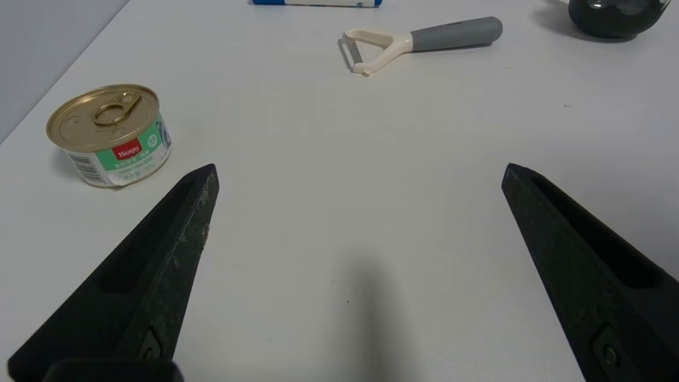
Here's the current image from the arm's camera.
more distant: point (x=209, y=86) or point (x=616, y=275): point (x=209, y=86)
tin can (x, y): (x=108, y=134)
